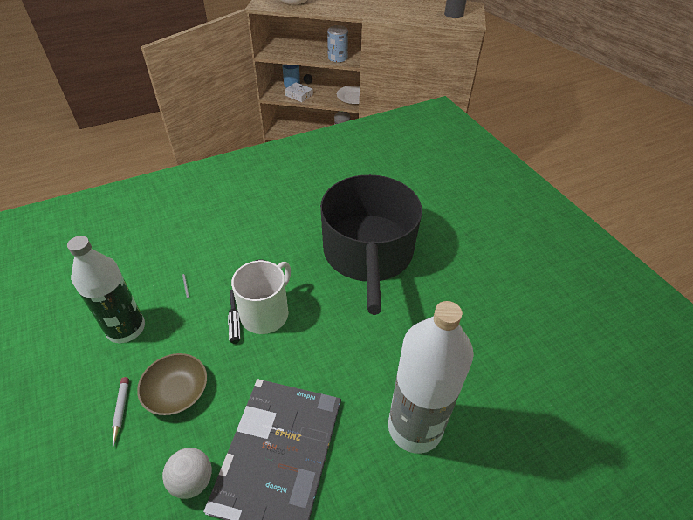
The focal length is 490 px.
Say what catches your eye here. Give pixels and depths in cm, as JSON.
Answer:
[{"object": "bottle", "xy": [105, 292], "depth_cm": 78.2}, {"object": "mug", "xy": [259, 287], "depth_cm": 93.5}, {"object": "ball", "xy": [187, 473], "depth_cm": 67.1}, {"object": "marker", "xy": [120, 407], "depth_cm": 78.6}]

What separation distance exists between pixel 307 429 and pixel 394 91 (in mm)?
1418

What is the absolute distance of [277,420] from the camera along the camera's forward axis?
0.78m

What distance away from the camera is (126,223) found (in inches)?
42.72

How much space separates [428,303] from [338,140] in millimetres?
568

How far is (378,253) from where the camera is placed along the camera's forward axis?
921mm

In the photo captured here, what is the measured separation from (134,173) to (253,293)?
1.87 m

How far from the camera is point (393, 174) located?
1215mm

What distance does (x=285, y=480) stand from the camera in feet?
2.35

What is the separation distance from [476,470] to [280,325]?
1.340 feet

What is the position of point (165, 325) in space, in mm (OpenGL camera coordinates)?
(-335, -122, -907)

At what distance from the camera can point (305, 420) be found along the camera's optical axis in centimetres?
77.7

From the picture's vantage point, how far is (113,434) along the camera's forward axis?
760 millimetres

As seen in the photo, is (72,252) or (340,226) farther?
(340,226)

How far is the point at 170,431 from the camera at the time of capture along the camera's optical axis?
2.540ft

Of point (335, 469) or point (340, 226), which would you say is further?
point (340, 226)

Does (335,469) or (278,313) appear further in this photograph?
(278,313)

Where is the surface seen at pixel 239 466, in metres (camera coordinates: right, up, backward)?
(-0.159, -0.307, -0.729)
